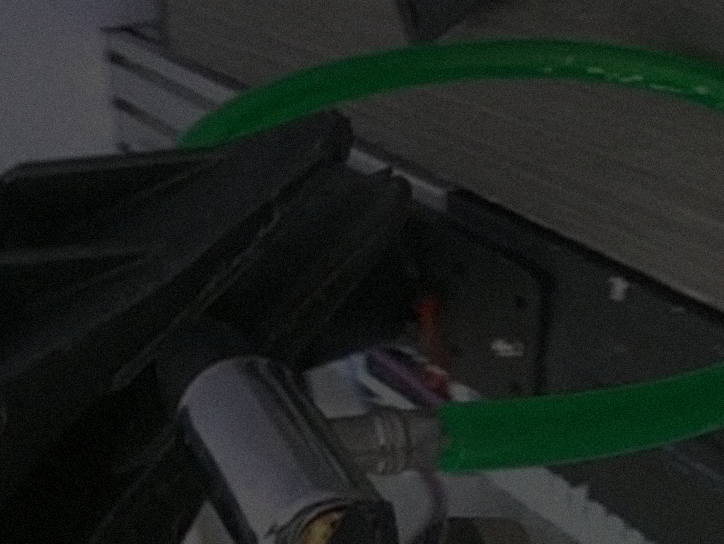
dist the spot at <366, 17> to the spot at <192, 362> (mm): 348
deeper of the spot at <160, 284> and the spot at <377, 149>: spot at <377, 149>
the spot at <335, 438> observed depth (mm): 171
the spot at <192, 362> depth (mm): 191
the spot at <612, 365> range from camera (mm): 438
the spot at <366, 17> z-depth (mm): 515
